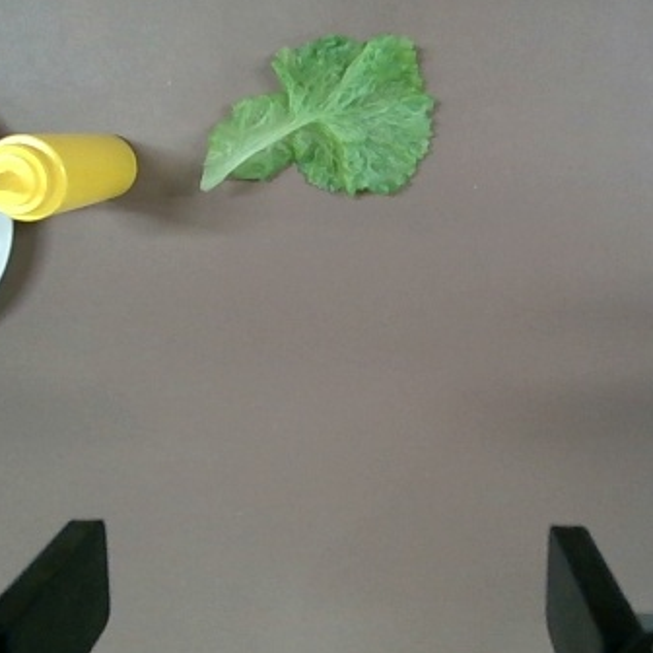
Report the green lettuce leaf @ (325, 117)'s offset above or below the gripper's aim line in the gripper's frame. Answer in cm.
12cm up.

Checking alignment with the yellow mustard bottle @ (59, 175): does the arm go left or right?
Left.

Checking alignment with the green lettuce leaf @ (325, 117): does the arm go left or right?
Left.

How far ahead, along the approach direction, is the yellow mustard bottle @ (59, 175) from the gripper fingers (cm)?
About 27cm.

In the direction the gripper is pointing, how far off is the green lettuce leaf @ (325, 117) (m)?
About 0.37m.

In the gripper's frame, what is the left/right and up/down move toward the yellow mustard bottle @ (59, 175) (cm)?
17cm left, 8cm up.

